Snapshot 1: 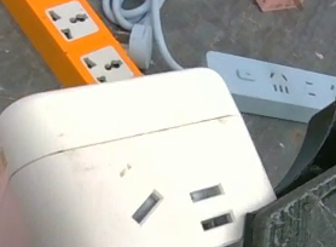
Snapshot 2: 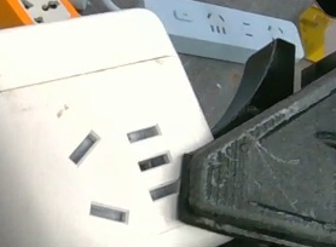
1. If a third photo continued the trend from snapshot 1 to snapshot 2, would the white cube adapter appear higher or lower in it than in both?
higher
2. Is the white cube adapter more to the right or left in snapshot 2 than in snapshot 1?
left
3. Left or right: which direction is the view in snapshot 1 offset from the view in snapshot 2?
left
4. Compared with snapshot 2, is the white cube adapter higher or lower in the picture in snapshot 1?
lower
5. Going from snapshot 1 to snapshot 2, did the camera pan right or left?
right
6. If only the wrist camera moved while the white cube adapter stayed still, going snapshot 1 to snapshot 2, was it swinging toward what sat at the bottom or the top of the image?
the bottom
